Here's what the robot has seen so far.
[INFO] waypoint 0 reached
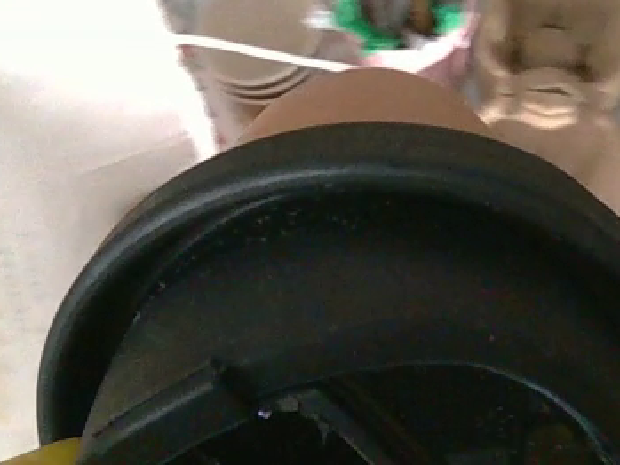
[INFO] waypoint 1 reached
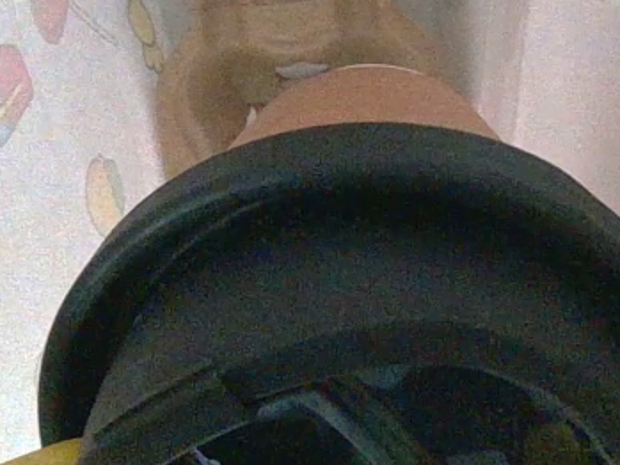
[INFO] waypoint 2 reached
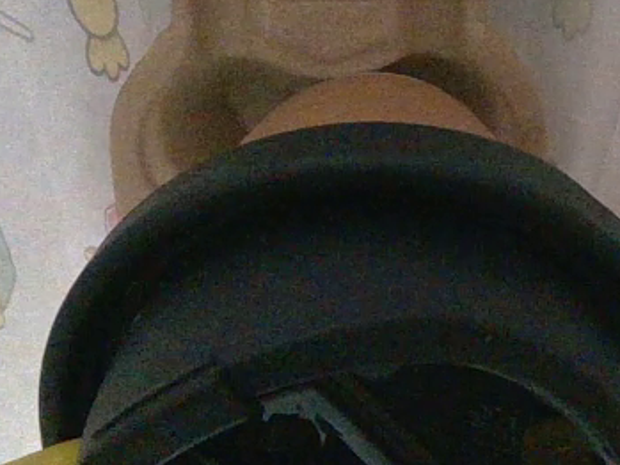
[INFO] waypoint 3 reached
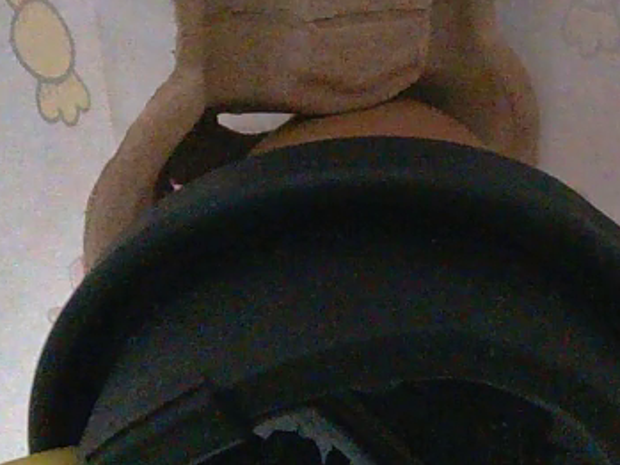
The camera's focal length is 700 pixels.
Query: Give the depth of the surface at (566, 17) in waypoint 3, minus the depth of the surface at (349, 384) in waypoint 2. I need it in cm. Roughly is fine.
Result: 10
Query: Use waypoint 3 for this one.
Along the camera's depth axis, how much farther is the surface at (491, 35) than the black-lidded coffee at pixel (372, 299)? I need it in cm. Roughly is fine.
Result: 6
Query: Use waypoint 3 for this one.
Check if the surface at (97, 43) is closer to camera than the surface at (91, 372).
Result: no
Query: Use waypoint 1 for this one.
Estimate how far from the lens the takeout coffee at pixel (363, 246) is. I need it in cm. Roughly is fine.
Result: 7
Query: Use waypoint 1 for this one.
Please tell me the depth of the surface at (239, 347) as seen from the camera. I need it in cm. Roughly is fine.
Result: 7
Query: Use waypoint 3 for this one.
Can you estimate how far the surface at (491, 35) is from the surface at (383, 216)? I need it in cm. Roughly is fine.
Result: 7
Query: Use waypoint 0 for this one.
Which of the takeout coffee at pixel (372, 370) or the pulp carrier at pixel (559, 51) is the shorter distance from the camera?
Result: takeout coffee
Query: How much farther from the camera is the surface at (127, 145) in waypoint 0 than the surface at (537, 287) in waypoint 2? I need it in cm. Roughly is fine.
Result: 40
